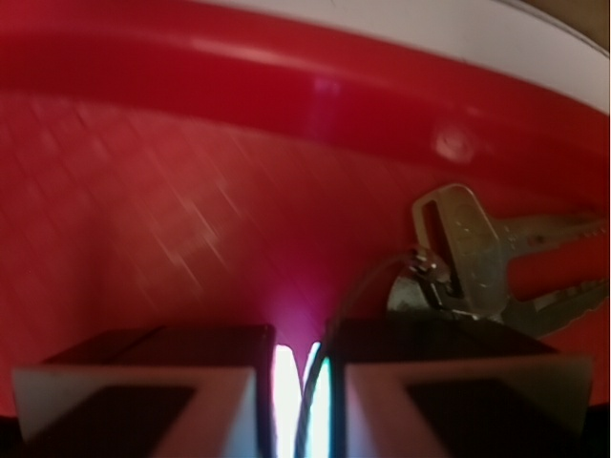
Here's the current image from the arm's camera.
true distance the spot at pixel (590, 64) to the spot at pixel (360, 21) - 8.4 cm
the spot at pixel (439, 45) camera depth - 8.6 cm
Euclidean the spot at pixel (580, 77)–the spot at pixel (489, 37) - 3.7 cm
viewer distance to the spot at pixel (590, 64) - 9.2 cm
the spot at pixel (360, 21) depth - 8.3 cm
